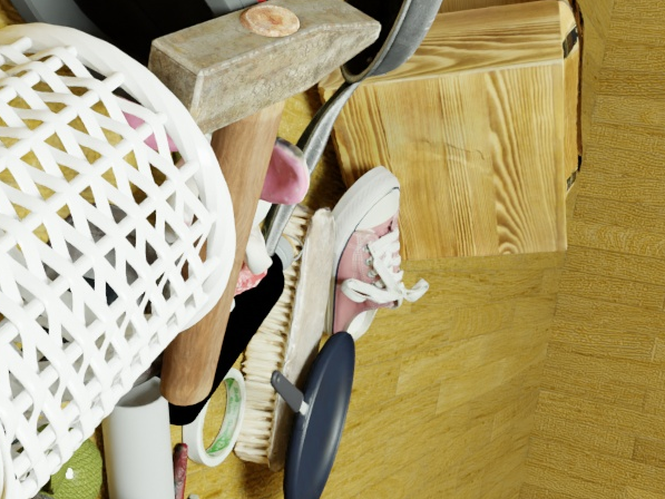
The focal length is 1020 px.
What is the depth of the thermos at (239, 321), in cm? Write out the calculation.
Edge pixels: (290, 246), (174, 425)
Physical size across the line of sight ≈ 18.5 cm
Size in the image = √((290 - 174)² + (425 - 246)²) = 213 px
Distance = focal length × physical size / size in the image = 1020 × 18.5 / 213 = 88.6 cm
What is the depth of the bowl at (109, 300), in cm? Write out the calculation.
Edge pixels: (149, 215), (148, 379)
Physical size across the line of sight ≈ 11.8 cm
Size in the image = √((149 - 148)² + (379 - 215)²) = 164 px
Distance = focal length × physical size / size in the image = 1020 × 11.8 / 164 = 73.4 cm
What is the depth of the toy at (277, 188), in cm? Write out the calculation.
Edge pixels: (127, 113), (242, 292)
Physical size across the line of sight ≈ 15.9 cm
Size in the image = √((242 - 127)² + (292 - 113)²) = 213 px
Distance = focal length × physical size / size in the image = 1020 × 15.9 / 213 = 76.1 cm
